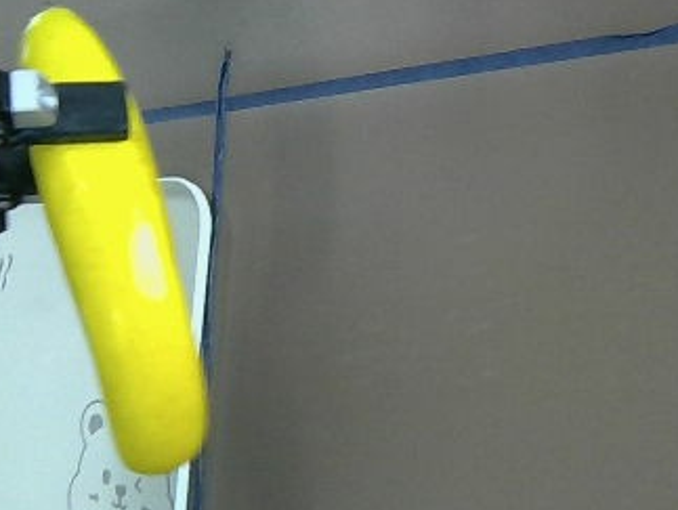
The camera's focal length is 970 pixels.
In this picture, how far from the camera is the point at (284, 5) in cm? Just the number. -> 63.2
In this picture, how far from the camera is the point at (557, 427) in cm? Just the number. -> 48.4
In this picture, how far from the camera is the point at (158, 68) in cm? Just the number. -> 70.9
In this picture, how far from the camera is the point at (446, 395) in cm? Just the number. -> 52.9
